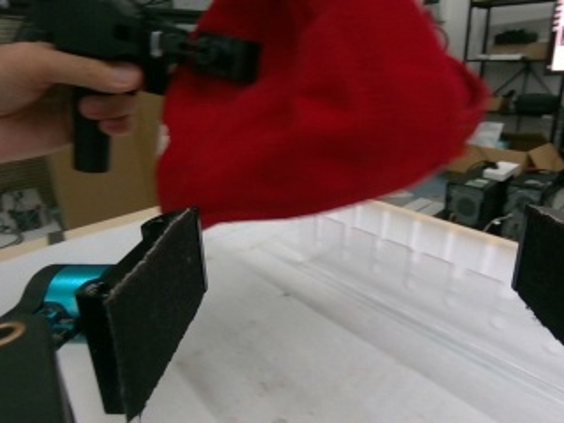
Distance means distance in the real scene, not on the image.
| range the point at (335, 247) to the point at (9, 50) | 29.6 centimeters |
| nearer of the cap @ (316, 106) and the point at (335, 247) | the cap @ (316, 106) |
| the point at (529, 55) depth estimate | 243.5 centimeters |
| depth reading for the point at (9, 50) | 22.8 centimeters |
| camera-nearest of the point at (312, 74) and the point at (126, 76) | the point at (312, 74) |
